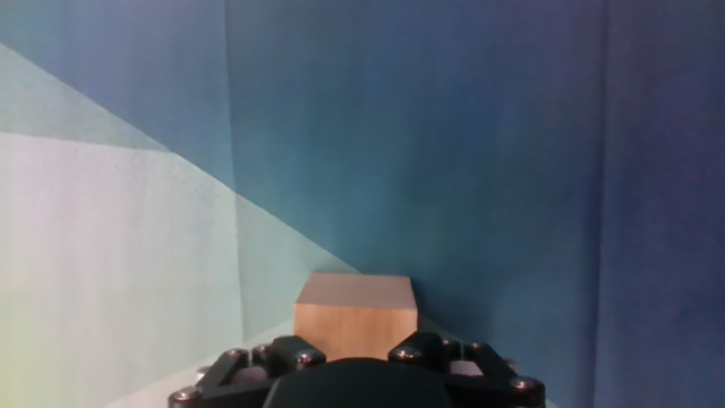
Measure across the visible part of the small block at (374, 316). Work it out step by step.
Physical size ~ 5.0 cm
Edge pixels: (295, 316), (418, 316)
Size in the image = 418 - 295 = 123 px
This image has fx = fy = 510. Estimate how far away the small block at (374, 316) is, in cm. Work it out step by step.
Distance from the camera = focal length * physical size / size in the image = 510 * 5.0 / 123 = 20.7 cm
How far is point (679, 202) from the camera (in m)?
0.283
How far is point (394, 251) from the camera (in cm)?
29.0
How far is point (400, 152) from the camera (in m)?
0.284
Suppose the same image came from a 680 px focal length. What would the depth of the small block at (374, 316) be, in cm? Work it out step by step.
Distance from the camera = focal length * physical size / size in the image = 680 * 5.0 / 123 = 27.6 cm
